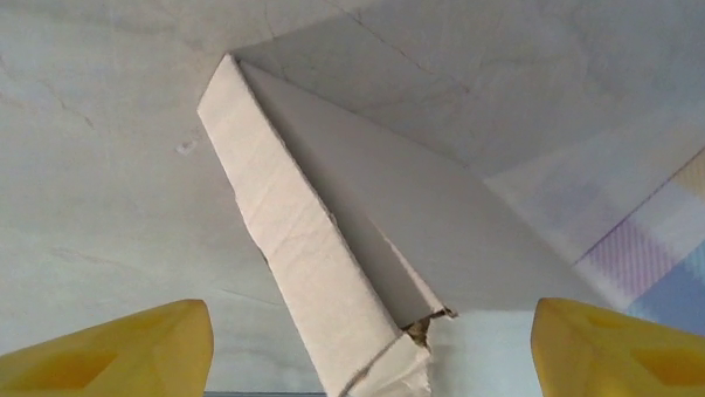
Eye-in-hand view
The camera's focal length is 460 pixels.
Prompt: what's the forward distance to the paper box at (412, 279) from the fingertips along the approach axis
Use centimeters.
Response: 1.6 cm.

